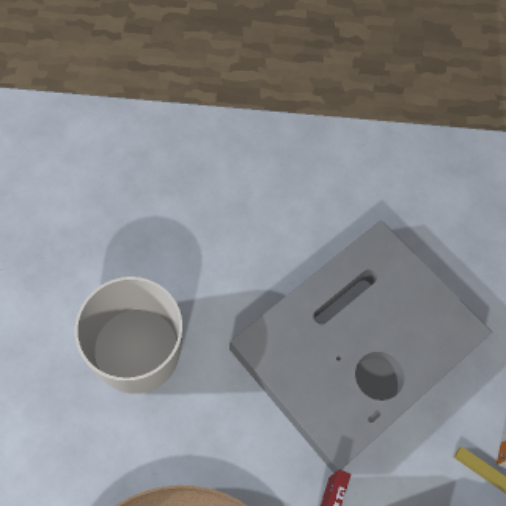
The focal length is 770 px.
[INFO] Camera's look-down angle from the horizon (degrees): 68 deg
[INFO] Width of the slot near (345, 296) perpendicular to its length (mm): 16 mm
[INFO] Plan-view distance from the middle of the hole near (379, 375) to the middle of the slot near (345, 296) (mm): 87 mm
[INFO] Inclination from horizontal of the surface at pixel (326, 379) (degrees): 0 deg
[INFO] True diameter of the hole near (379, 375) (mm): 49 mm
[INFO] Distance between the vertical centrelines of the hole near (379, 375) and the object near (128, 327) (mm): 247 mm
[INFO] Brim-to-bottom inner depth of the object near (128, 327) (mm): 79 mm
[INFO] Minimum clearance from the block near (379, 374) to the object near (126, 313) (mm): 48 mm
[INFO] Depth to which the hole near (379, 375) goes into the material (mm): 29 mm
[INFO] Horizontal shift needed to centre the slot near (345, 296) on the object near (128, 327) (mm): 222 mm
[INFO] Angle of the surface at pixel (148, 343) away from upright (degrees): 90 deg
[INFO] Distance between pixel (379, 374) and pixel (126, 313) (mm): 271 mm
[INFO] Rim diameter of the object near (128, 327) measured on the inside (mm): 96 mm
